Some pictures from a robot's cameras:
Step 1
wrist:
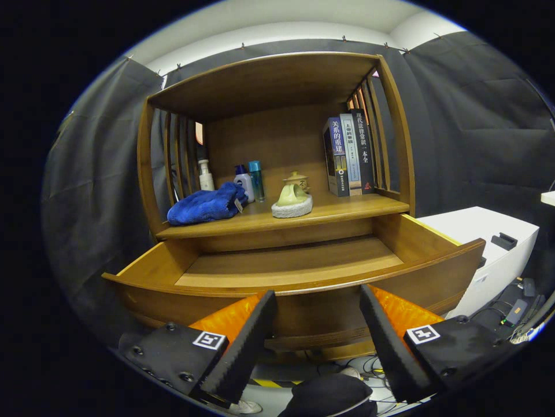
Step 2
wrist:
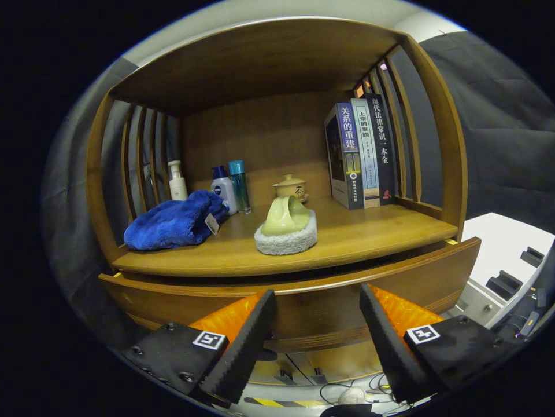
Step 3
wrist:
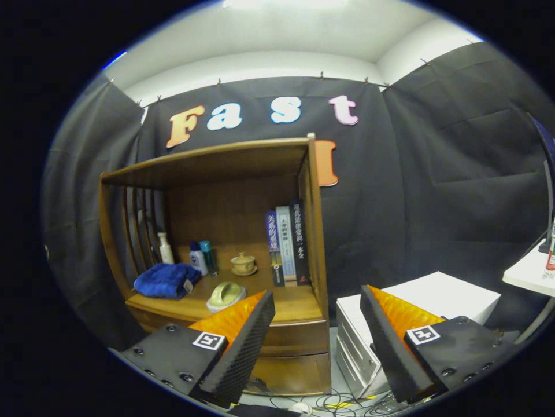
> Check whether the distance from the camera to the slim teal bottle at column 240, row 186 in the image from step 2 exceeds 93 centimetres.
no
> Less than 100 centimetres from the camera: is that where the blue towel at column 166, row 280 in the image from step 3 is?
yes
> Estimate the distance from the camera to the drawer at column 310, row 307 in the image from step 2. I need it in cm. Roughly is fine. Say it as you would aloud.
thirteen centimetres
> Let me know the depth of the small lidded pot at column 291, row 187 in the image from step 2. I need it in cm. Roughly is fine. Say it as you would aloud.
forty-five centimetres
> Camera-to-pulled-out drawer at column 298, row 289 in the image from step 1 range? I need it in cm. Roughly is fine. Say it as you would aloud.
thirteen centimetres
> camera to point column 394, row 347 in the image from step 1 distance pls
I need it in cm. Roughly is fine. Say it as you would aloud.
five centimetres
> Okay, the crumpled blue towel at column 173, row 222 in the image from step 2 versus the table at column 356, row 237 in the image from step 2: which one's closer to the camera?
the table
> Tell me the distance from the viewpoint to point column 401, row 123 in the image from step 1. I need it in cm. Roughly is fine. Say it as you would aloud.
twenty-six centimetres
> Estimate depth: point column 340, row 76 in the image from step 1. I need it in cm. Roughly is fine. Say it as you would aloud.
thirty-seven centimetres
